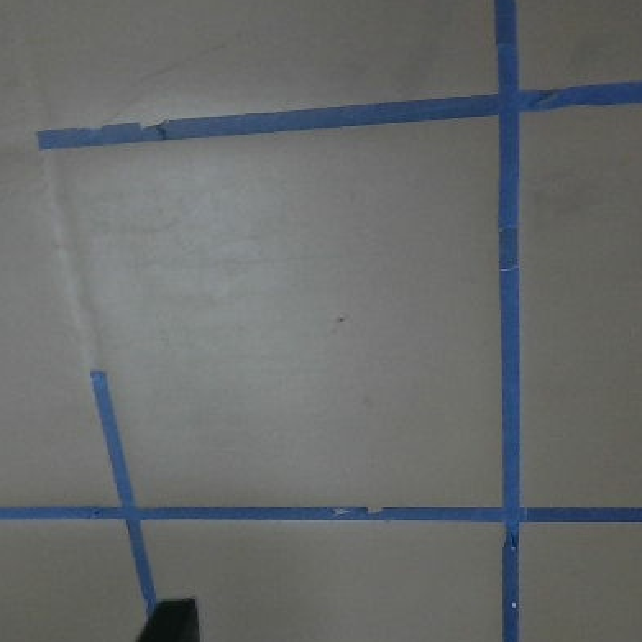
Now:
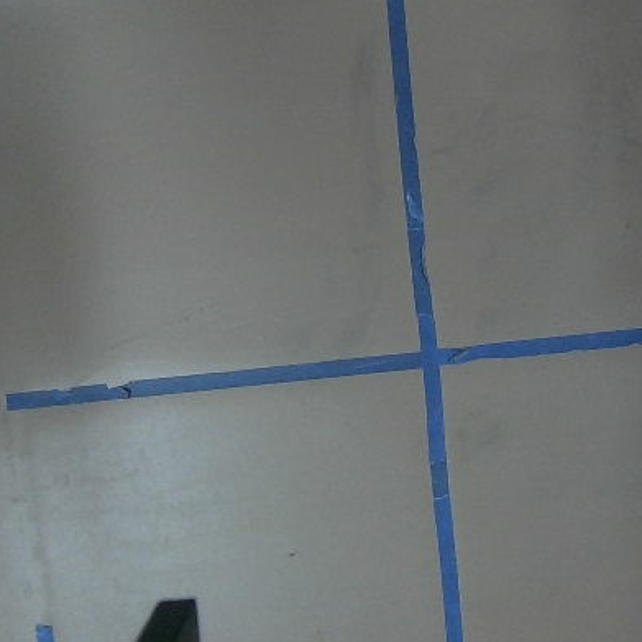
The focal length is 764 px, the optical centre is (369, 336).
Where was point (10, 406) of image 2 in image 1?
[42, 145]
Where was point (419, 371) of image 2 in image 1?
[494, 119]
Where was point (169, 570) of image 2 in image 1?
[216, 327]
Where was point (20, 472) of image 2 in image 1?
[59, 216]
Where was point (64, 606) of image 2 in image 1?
[115, 355]
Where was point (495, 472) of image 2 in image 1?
[574, 243]
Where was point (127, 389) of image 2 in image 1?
[161, 130]
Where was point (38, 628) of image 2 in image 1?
[92, 373]
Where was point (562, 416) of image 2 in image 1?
out of view
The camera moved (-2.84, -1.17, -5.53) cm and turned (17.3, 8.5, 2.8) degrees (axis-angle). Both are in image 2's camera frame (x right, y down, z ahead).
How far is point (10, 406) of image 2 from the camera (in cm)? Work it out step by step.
Match in image 1: (42, 145)
Lens distortion: small
Corrected for the turn = (42, 145) rotated by (-17.3, -8.5, -2.8) degrees = (-95, 394)
Parallax in x = -95 − 10 = -105 px
Pixels from centre = -95 − 369 = -464 px
Depth = (focal length × move right − pixels from centre × move ahead) ÷ parallax = (764 × (-2.84) − (-464) × (-5.53)) ÷ (-105) = (-2169.76 − 2565.92) ÷ (-105) = -4735.68 ÷ (-105) = 45.1 cm
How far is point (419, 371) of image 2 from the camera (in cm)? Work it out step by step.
Match in image 1: (494, 119)
Lens distortion: small
Corrected for the turn = (494, 119) rotated by (-17.3, -8.5, -2.8) degrees = (372, 354)
Parallax in x = 372 − 419 = -47 px
Pixels from centre = 372 − 369 = 3 px
Depth = (focal length × move right − pixels from centre × move ahead) ÷ parallax = (764 × (-2.84) − 3 × (-5.53)) ÷ (-47) = (-2169.76 − (-16.59)) ÷ (-47) = -2153.17 ÷ (-47) = 45.8 cm
